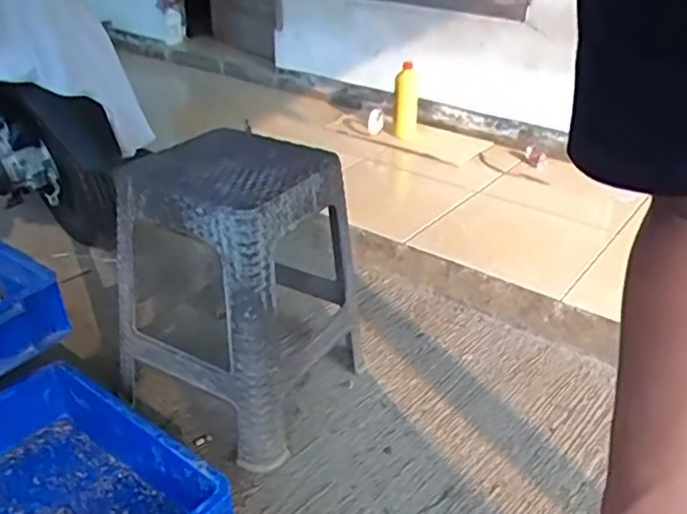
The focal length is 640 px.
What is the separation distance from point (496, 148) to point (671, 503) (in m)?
2.015

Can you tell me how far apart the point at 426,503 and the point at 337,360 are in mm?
402

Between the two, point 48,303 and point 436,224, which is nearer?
point 48,303

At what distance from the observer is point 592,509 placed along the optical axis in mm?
1041

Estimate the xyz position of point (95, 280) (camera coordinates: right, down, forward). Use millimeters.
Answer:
(-631, 60, 1616)

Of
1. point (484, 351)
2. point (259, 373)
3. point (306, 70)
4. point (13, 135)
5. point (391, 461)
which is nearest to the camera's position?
point (259, 373)

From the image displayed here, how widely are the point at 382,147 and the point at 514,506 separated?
1396 millimetres

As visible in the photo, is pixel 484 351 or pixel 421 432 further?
pixel 484 351

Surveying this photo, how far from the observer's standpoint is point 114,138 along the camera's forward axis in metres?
1.461

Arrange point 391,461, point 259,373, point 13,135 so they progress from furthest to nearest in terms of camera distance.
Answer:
point 13,135
point 391,461
point 259,373

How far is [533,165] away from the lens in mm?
2083

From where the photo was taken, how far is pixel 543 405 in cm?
126.5

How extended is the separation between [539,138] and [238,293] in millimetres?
1503

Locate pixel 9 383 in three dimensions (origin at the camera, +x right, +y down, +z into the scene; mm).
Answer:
(-531, 201, 1011)

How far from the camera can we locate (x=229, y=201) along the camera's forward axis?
937mm

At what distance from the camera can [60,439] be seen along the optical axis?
3.706 ft

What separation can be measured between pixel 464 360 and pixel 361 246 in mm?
454

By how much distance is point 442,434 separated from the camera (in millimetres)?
1186

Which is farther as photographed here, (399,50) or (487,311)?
(399,50)

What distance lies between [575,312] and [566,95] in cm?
91.6

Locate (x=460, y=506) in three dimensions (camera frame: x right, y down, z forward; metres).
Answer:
(0.190, 0.408, 1.038)

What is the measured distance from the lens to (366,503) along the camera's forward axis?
1040 millimetres

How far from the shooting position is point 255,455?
1.087 m
